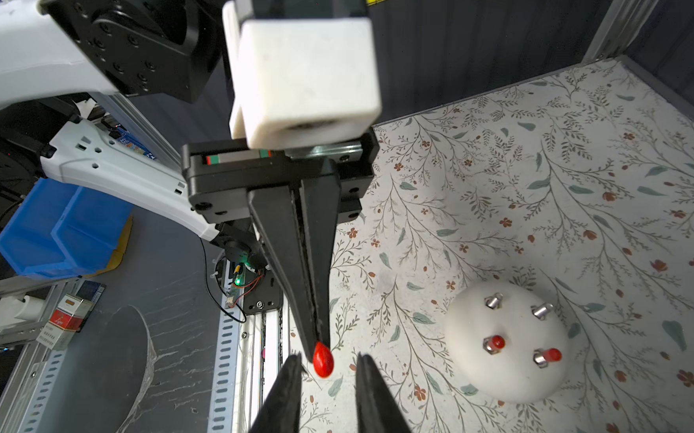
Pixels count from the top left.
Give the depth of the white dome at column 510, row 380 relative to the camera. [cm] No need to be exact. 26 centimetres
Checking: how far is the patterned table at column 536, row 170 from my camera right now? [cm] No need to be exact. 48 centimetres
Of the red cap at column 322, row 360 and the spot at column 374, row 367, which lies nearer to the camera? the spot at column 374, row 367
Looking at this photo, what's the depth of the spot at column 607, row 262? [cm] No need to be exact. 39 centimetres
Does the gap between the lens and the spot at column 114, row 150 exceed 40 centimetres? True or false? false
